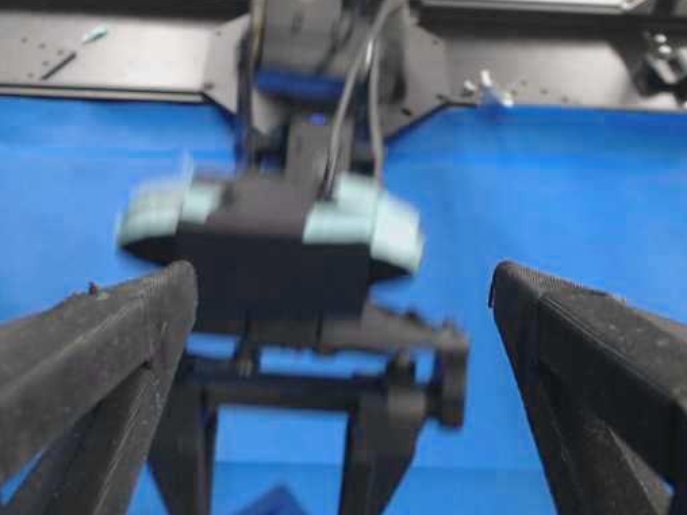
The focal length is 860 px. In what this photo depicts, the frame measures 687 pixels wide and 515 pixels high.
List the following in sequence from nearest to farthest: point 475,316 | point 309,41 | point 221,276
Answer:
point 221,276
point 309,41
point 475,316

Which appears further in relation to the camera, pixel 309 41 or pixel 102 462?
pixel 309 41

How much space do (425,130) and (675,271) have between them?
8.42 inches

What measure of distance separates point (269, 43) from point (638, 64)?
1.744 ft

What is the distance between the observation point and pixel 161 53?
75.3 cm

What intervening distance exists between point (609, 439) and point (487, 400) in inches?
15.68

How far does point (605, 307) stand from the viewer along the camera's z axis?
0.425 feet

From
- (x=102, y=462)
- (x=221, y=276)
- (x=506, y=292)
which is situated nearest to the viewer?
(x=102, y=462)

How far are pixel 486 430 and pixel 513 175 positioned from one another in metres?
0.23

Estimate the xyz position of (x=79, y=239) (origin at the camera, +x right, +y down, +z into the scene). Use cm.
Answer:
(-18.2, -1.2, 58.9)

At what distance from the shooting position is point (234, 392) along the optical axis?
0.29 metres

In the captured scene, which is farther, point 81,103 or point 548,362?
point 81,103

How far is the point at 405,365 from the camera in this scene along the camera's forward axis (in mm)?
300

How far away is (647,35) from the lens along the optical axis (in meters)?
0.81

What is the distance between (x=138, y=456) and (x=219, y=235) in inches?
5.02

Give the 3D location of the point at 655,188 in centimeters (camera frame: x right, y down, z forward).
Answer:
(23.8, -5.3, 65.9)

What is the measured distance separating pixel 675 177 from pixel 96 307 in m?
0.62

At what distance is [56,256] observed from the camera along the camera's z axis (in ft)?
1.90

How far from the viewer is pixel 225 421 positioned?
502mm

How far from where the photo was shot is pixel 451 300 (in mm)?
573

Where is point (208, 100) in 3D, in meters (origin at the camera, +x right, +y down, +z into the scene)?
(-0.107, -0.124, 0.680)

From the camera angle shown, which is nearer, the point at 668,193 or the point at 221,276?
the point at 221,276

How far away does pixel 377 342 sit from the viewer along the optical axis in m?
0.29
